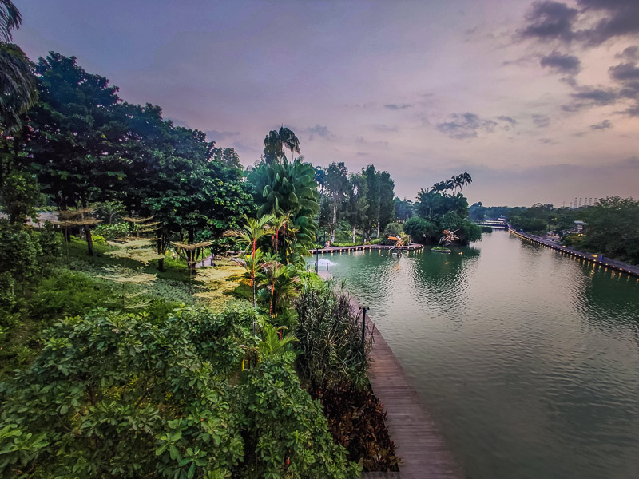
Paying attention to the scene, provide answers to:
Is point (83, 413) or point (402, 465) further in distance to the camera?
point (402, 465)

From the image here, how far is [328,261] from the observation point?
2420 centimetres

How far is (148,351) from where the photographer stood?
2711 mm

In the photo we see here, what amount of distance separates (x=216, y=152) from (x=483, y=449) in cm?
1651

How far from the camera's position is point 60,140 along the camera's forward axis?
10656mm

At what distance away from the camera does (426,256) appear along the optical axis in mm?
35188

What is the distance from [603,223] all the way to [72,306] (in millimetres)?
49423

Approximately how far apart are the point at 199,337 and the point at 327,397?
4311 mm

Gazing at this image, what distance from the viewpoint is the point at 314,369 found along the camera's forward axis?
7418 mm

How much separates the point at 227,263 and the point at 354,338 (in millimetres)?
5976

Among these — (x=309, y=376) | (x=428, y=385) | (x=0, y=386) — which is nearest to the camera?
(x=0, y=386)

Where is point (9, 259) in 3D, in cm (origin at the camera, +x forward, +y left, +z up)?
(667, 768, -51)

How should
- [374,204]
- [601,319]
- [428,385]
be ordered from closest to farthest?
[428,385]
[601,319]
[374,204]

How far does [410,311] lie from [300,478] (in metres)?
13.0

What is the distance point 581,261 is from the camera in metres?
33.6

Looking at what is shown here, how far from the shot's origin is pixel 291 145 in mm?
23031

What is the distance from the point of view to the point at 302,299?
30.9ft

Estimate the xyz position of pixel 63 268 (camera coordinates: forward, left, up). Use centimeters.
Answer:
(957, 912, -104)

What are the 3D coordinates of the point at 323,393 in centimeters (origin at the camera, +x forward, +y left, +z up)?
(675, -11, -386)

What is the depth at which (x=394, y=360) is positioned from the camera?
8.83 meters

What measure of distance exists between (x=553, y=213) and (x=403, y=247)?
6137 centimetres

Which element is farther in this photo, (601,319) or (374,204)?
(374,204)

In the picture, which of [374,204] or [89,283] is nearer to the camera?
[89,283]
